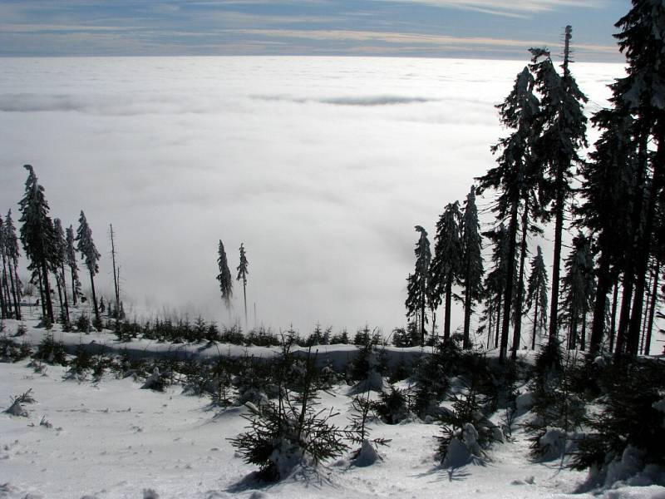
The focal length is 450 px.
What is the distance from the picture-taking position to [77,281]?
77250mm

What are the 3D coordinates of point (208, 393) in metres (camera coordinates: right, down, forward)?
(-3.73, 4.33, 13.51)

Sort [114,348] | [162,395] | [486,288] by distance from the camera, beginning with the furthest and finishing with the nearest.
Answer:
[486,288] > [114,348] > [162,395]

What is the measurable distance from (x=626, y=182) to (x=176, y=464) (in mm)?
22546

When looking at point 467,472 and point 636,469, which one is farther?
point 467,472

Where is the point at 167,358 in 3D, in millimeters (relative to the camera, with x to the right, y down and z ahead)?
(-7900, 5194, 21531)

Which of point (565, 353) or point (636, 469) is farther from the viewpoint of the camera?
point (565, 353)

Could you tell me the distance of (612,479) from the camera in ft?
16.8

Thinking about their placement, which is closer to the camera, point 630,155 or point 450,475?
point 450,475

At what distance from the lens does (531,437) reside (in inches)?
338

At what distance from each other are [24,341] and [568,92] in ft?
91.6

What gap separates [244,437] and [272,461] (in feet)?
1.64

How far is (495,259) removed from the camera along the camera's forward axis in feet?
127

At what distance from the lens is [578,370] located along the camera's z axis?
1158 centimetres

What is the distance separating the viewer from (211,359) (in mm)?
22109

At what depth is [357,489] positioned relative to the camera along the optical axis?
564 centimetres

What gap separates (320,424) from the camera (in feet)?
20.8

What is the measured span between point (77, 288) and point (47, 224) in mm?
43932

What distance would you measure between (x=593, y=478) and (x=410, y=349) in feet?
59.8

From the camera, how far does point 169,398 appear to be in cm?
1300

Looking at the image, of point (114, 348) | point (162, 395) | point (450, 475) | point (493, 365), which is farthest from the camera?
point (114, 348)

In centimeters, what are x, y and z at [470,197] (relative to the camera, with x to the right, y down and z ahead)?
(887, -335, 2900)

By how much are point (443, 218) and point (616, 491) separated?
28.6m
